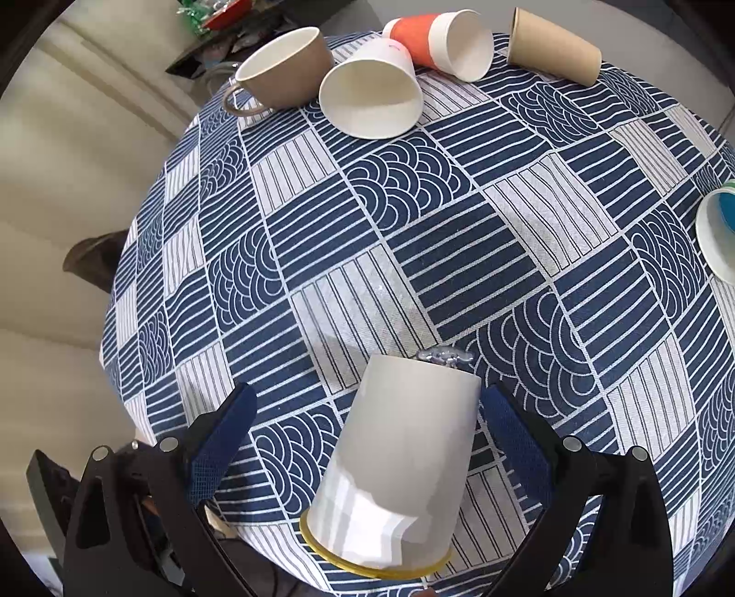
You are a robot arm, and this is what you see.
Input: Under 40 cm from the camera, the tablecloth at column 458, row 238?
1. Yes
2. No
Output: 1. Yes
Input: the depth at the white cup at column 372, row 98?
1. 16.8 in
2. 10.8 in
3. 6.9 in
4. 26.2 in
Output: 3. 6.9 in
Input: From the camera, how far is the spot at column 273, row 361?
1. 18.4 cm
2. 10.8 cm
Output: 1. 18.4 cm
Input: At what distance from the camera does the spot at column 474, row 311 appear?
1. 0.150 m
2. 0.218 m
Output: 1. 0.150 m
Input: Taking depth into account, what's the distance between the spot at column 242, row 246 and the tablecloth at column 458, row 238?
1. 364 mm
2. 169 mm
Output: 2. 169 mm
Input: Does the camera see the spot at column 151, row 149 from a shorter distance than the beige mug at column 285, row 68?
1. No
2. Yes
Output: 1. No
